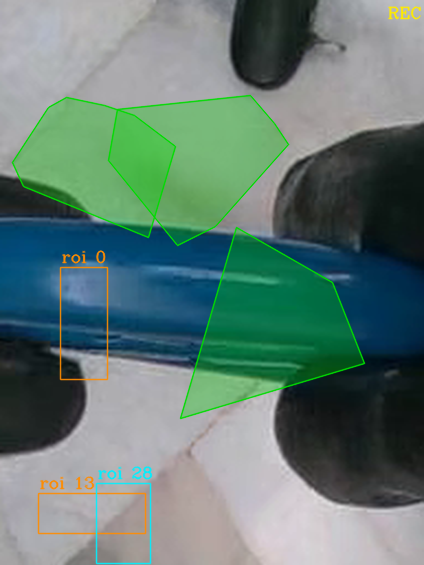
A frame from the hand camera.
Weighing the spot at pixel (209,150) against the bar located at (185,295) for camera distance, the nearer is the bar located at (185,295).
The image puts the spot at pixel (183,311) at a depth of 2.9 inches.
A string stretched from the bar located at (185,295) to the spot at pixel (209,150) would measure 29.9 inches.
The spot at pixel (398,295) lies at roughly 2.8 inches from the camera.
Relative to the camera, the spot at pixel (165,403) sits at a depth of 33.7 inches.
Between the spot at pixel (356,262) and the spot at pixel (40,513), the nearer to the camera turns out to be the spot at pixel (356,262).
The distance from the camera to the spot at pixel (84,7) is 33.6 inches.
